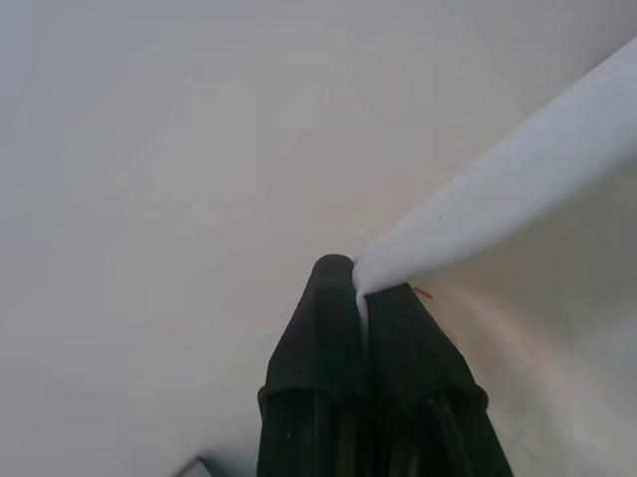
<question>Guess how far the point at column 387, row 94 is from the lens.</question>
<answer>Depth: 49.2 cm.</answer>
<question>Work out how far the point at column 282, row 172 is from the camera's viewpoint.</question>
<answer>Estimated at 51.7 cm.</answer>
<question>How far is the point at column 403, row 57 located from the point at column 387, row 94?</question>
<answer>Estimated: 4.7 cm.</answer>
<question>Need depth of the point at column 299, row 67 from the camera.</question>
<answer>It's roughly 47.2 cm from the lens.</answer>
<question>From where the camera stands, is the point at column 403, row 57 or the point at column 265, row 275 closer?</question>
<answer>The point at column 403, row 57 is the nearer one.</answer>
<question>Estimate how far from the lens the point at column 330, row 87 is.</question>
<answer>The camera is 48.4 cm from the point at column 330, row 87.</answer>
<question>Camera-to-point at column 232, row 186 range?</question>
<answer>51.8 cm from the camera.</answer>
